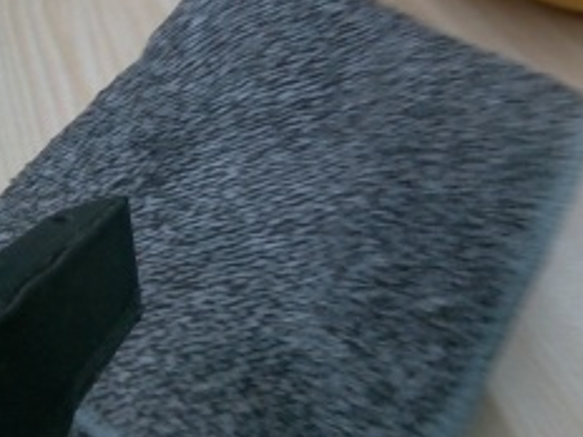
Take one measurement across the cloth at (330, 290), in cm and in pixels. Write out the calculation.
Physical size ≈ 14.2 cm
Edges: (49, 147), (488, 371)
Size in pixels = √((488 - 49)² + (371 - 147)²) = 493 px
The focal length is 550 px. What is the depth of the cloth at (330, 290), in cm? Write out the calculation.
Distance from the camera = focal length × physical size / size in pixels = 550 × 14.2 / 493 = 15.8 cm
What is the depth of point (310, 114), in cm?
16.9
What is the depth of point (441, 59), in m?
0.18
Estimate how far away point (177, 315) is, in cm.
13.3
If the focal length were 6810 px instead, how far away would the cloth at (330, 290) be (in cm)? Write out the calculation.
Distance from the camera = focal length × physical size / size in pixels = 6810 × 14.2 / 493 = 196.2 cm
